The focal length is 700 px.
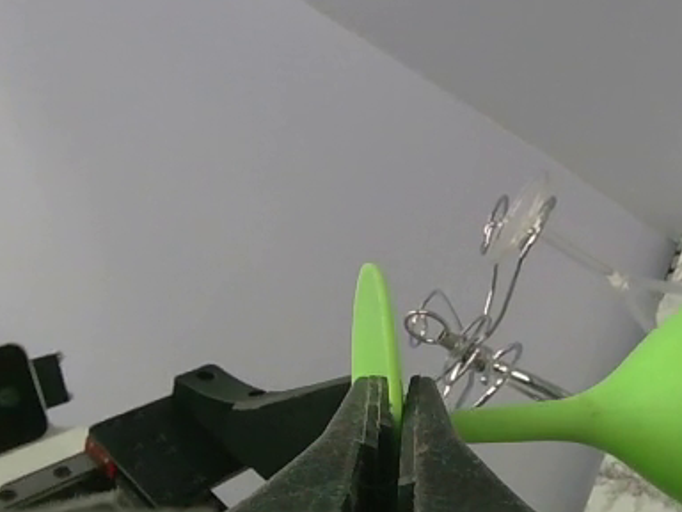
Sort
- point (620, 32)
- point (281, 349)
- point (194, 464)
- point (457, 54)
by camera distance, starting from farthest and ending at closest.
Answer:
point (457, 54) > point (281, 349) > point (620, 32) > point (194, 464)

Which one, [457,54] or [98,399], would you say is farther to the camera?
[457,54]

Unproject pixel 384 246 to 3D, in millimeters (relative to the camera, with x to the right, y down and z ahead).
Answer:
(55, -11, 858)

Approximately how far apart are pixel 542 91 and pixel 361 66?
0.765 ft

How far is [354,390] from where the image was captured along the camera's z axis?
0.130 m

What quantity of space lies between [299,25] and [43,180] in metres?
0.357

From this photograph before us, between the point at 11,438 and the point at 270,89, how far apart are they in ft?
2.140

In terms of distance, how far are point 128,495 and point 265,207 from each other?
1.947ft

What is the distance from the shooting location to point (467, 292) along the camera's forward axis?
0.869m

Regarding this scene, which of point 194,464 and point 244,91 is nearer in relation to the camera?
point 194,464

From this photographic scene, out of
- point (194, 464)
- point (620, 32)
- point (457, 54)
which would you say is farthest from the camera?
point (457, 54)

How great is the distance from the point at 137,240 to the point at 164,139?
0.403 ft

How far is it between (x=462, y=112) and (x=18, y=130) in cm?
52.5

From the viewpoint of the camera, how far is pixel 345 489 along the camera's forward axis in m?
0.085

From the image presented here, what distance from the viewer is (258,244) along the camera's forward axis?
0.823 meters

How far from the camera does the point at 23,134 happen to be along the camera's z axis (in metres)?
0.796

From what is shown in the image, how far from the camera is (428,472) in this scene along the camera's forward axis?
0.291 ft

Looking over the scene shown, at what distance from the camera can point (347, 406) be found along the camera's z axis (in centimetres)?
12.2

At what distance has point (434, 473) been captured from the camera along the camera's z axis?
89 millimetres

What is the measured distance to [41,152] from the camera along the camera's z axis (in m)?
0.796

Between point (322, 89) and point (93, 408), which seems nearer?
point (93, 408)

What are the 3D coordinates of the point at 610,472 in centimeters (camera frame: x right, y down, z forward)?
(31.7, 25.5, 77.5)

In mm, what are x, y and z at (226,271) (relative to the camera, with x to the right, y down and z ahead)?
(-127, 18, 807)
